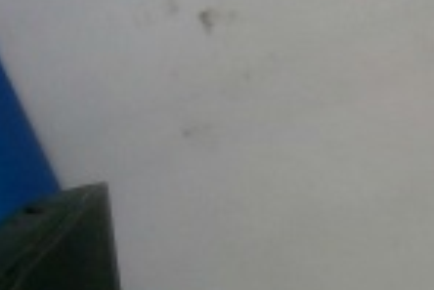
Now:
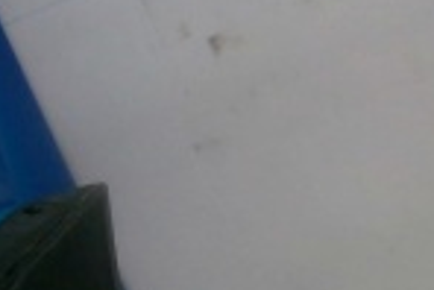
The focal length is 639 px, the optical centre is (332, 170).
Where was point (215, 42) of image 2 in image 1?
[206, 18]
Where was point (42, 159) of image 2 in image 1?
[16, 146]
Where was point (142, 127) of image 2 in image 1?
[126, 110]
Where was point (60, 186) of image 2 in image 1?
[40, 178]
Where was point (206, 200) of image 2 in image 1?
[196, 190]
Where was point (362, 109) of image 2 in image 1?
[366, 93]
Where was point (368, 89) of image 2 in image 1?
[372, 71]
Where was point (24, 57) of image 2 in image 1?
out of view
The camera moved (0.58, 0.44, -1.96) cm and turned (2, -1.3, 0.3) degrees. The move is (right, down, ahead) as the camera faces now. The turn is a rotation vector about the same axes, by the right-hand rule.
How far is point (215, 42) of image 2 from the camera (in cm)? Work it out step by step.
Match in image 1: (206, 18)
Lens distortion: small
Corrected for the turn = (206, 18) rotated by (-2, 1.3, -0.3) degrees = (221, 43)
Disparity in x = 221 − 215 = 6 px, too small to triangulate
Depth by eye ≈ 25.7 cm
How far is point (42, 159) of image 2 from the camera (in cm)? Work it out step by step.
Match in image 1: (16, 146)
Lens distortion: small
Corrected for the turn = (16, 146) rotated by (-2, 1.3, -0.3) degrees = (34, 170)
Disparity in y = 170 − 159 = 11 px
Pixels from centre = 170 − 170 = 0 px
Depth = (focal length × move down − pixels from centre × move ahead) ÷ disparity = (639 × 0.44 − 0 × (-1.96)) ÷ 11 = (281.16 − 0) ÷ 11 = 281.16 ÷ 11 = 25.6 cm
